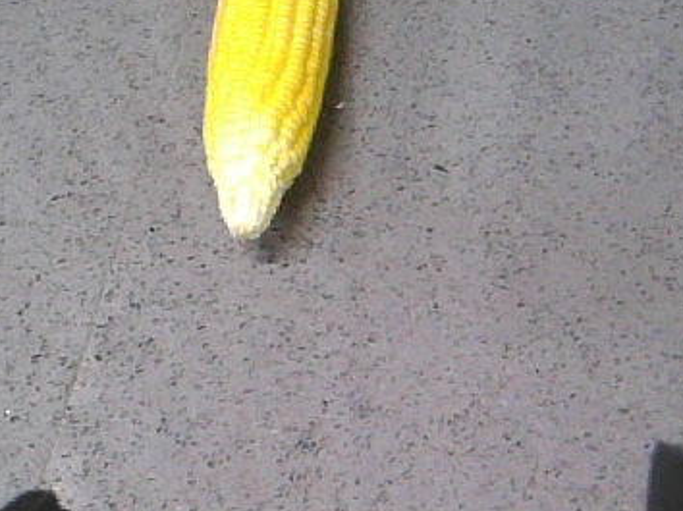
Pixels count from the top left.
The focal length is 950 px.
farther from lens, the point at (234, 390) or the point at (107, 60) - The point at (107, 60)
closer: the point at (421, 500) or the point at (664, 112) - The point at (421, 500)
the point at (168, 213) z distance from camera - 38 cm
